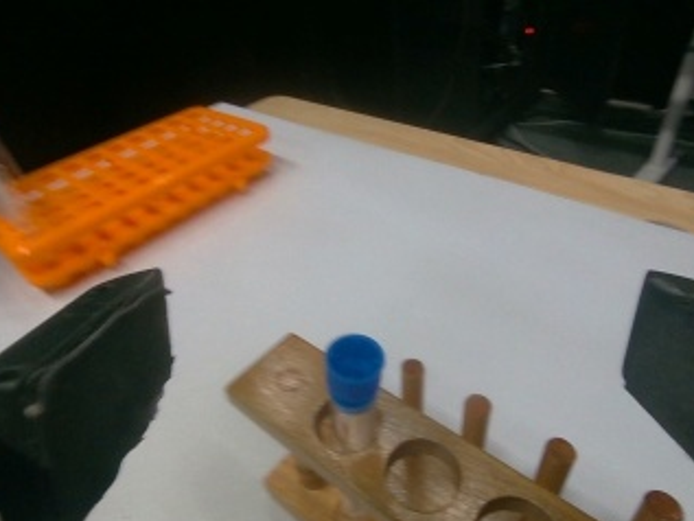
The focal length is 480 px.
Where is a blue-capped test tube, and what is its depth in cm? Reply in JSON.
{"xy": [355, 353], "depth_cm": 13.0}
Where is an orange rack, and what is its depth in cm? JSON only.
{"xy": [103, 198], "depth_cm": 37.8}
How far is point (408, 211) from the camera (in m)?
0.404
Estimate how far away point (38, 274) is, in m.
0.347
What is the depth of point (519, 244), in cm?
35.4
